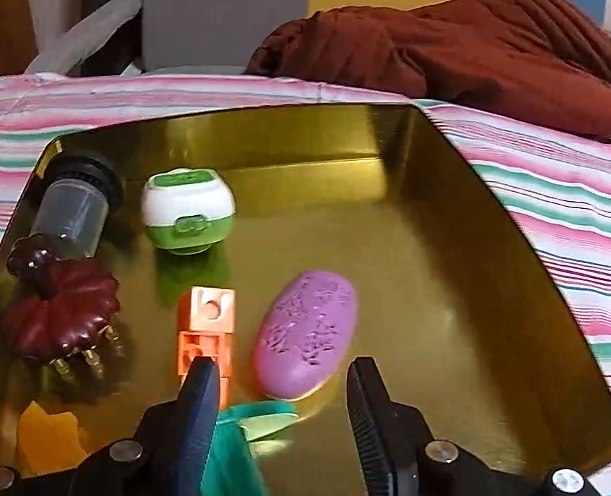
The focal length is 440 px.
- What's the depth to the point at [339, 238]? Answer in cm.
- Around 28.0 cm.
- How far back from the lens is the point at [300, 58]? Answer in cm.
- Around 44.2 cm.
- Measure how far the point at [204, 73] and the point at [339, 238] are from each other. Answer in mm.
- Around 754 mm.
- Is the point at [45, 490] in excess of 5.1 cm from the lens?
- Yep.
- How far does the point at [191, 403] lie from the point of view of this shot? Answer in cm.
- Around 9.2 cm.
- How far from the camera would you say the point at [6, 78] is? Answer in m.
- Around 0.473 m.
